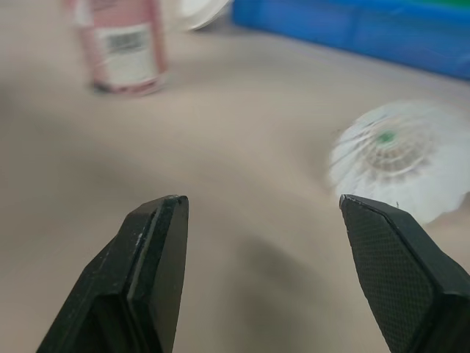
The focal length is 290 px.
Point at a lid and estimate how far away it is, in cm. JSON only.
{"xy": [196, 14], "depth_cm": 33.3}
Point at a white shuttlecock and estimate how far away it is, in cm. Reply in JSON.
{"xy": [402, 157], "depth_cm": 16.7}
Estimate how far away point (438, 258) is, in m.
0.062
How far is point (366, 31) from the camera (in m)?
0.307
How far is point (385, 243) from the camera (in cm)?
7.3
